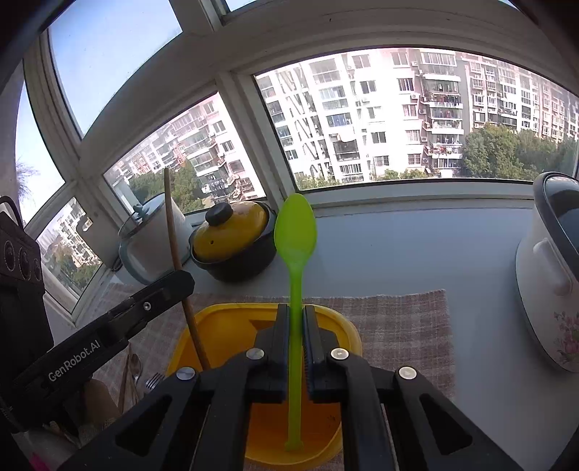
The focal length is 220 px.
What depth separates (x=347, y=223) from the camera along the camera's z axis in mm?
422

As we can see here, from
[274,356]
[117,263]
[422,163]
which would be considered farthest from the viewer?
[117,263]

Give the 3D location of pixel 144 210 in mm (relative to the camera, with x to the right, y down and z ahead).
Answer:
(-353, -100, 446)

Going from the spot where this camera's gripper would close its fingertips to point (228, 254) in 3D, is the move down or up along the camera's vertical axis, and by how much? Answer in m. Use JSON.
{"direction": "up", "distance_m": 0.032}

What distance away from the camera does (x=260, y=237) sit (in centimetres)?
34.8

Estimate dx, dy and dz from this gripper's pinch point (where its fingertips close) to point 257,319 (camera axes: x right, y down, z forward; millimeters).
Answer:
(-31, 20, 54)

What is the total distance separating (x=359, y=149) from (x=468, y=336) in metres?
0.378

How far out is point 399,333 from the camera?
24.2 centimetres

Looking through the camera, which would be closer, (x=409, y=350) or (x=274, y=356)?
(x=274, y=356)

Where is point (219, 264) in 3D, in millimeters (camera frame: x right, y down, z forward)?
(-112, 19, 337)

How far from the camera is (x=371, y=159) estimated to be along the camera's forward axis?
405 millimetres

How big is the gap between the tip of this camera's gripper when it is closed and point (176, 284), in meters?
0.078

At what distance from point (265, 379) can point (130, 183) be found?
0.821m

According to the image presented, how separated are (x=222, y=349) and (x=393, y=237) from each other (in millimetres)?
317

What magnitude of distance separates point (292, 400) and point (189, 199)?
636mm

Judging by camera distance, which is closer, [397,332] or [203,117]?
[397,332]

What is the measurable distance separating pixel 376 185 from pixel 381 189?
0.059 ft

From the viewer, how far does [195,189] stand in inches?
22.42

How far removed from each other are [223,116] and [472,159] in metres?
0.540

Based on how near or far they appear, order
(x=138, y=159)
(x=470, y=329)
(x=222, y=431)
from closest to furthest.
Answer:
1. (x=222, y=431)
2. (x=470, y=329)
3. (x=138, y=159)

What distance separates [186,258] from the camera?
1.644ft

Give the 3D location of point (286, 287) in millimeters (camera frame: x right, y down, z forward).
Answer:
(-8, 57, 358)

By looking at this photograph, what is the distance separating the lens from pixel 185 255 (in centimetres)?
49.9

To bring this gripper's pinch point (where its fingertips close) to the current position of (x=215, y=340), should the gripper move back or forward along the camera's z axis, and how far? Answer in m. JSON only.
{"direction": "forward", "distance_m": 0.061}

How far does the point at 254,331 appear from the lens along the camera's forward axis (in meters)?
0.201

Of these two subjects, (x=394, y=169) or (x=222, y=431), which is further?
(x=394, y=169)

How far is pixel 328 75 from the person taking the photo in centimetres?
29.8
